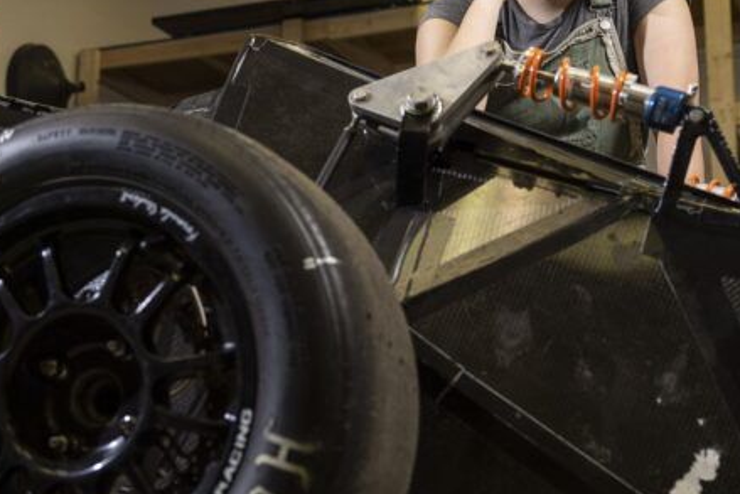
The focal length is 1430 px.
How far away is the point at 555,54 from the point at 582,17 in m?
0.13

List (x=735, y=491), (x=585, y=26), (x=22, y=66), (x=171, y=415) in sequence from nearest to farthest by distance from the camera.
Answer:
(x=171, y=415) → (x=735, y=491) → (x=585, y=26) → (x=22, y=66)

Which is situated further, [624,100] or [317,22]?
[317,22]

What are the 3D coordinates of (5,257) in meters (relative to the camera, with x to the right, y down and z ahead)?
(-0.38, 0.01, 1.48)

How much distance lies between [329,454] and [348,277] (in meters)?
0.17

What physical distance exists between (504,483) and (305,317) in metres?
0.48

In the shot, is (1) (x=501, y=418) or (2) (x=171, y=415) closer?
(2) (x=171, y=415)

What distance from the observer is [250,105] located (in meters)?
1.86

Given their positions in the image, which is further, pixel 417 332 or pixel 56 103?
pixel 56 103

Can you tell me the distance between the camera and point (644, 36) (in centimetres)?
233

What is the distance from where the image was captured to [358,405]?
1.26 metres

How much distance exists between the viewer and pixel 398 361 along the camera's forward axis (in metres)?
1.33

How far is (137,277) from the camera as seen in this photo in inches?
62.0

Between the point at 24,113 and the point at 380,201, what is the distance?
1560 millimetres

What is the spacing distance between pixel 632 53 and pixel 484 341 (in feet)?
2.78

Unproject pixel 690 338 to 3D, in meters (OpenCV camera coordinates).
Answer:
(0.35, 0.10, 1.63)

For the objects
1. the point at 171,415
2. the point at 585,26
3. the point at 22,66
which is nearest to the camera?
the point at 171,415

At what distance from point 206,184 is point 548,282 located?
0.49 meters

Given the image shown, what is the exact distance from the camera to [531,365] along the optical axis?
5.48 feet

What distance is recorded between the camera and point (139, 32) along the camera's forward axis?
840cm

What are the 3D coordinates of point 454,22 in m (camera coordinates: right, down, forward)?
(0.14, -0.38, 2.43)

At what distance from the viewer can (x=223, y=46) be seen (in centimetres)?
723

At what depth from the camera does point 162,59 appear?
24.4 ft
